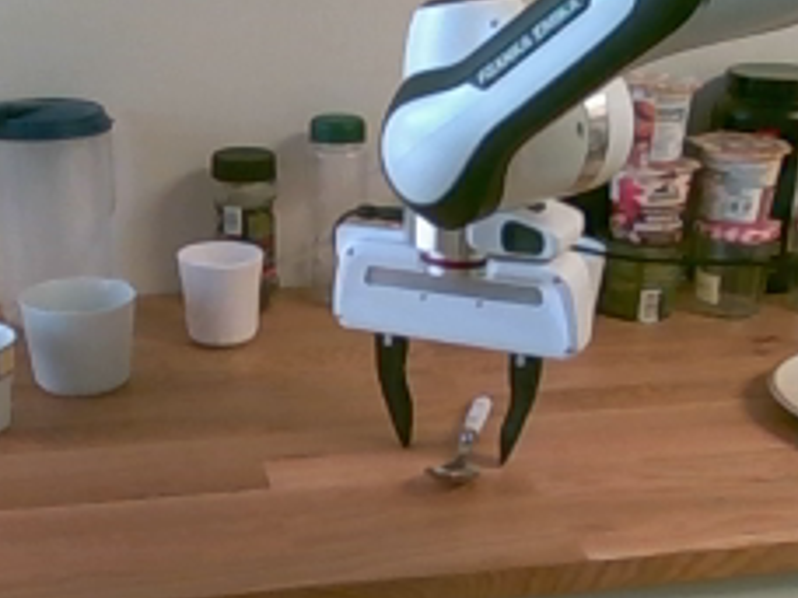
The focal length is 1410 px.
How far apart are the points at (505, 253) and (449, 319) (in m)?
0.080
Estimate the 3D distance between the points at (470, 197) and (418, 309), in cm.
21.2
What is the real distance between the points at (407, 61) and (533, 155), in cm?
15.5
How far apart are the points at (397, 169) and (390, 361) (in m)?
0.249
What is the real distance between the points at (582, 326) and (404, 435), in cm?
18.0
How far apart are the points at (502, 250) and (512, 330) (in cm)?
6.8
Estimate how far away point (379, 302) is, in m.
1.082
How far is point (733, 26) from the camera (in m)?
0.750
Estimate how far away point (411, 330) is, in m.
1.080
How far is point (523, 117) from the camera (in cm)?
81.2
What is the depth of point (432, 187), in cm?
86.8
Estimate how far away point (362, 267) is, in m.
1.077
